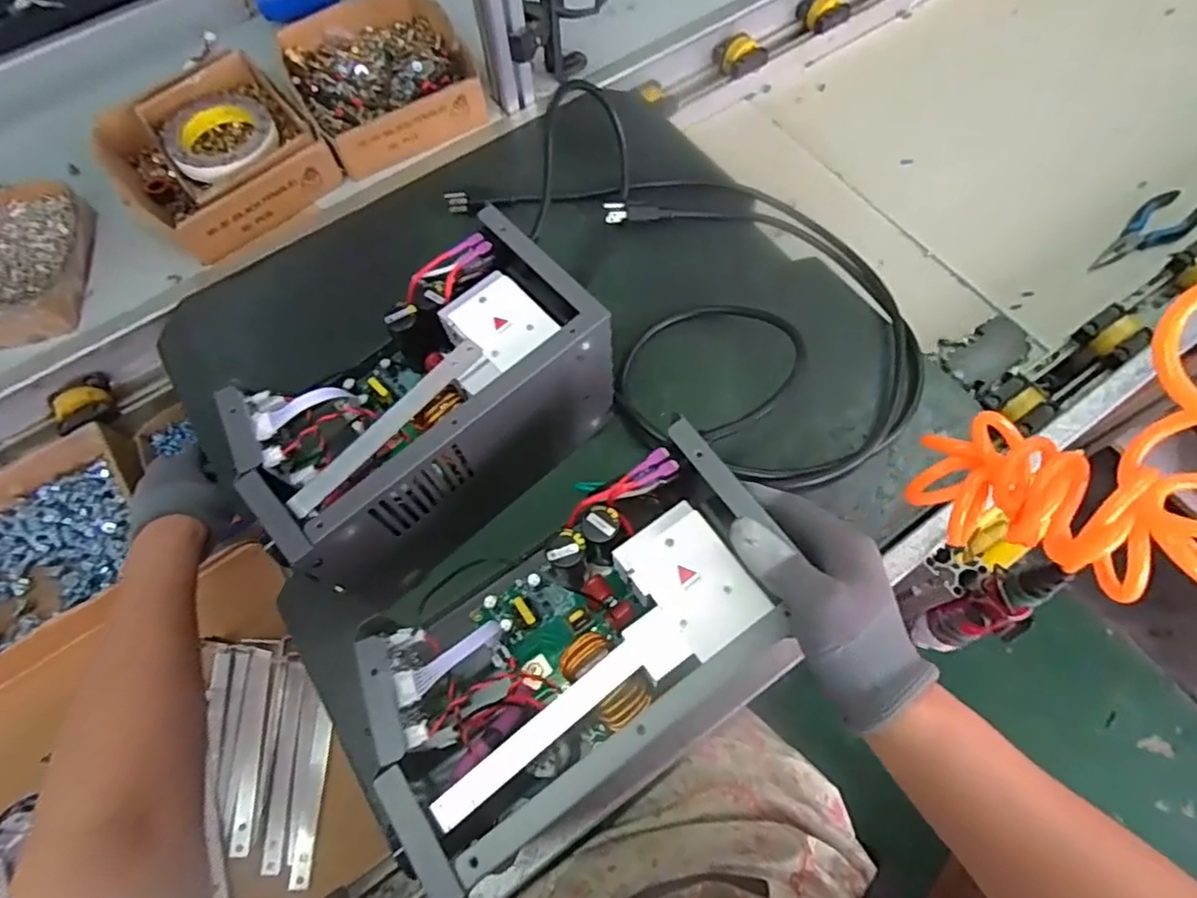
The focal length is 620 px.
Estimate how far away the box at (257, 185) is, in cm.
67.8
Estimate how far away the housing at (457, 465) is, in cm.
47.5
